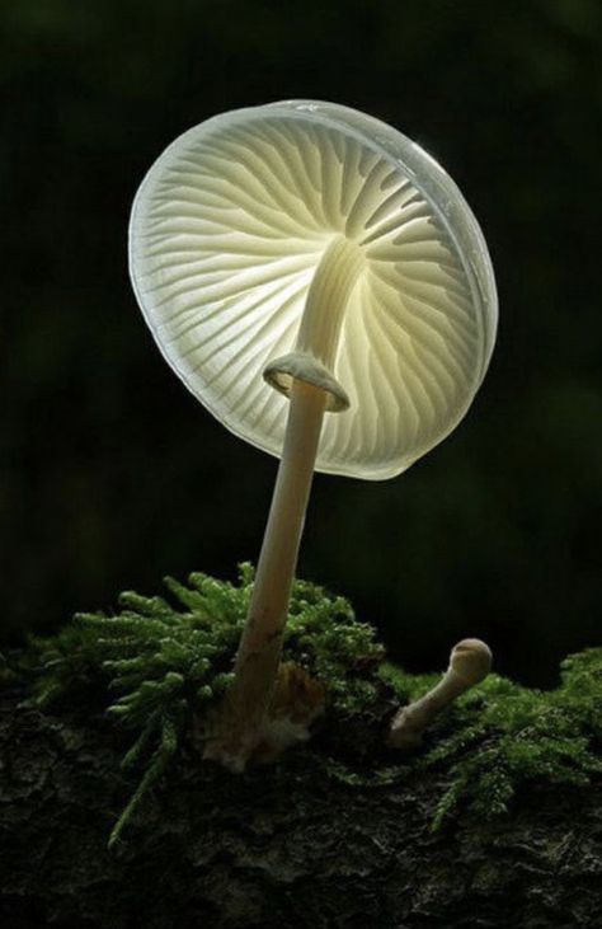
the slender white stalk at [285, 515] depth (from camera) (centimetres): 20.1
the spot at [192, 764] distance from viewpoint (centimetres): 19.6
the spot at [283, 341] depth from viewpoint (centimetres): 23.4
